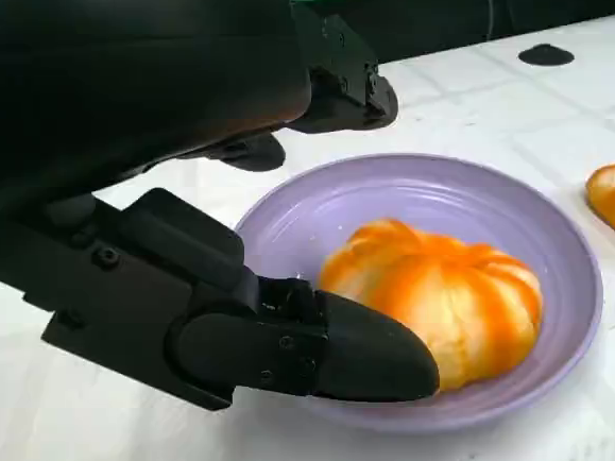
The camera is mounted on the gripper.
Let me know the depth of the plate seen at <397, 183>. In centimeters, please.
29.3 cm

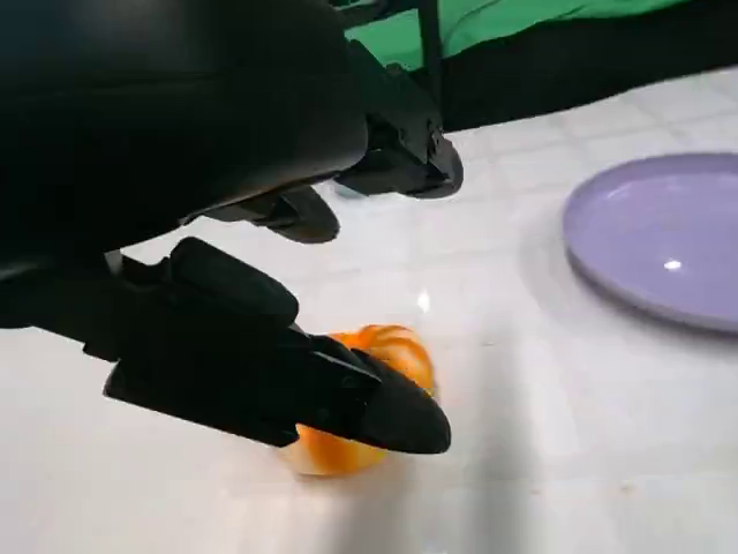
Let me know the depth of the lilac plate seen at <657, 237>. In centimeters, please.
33.4 cm

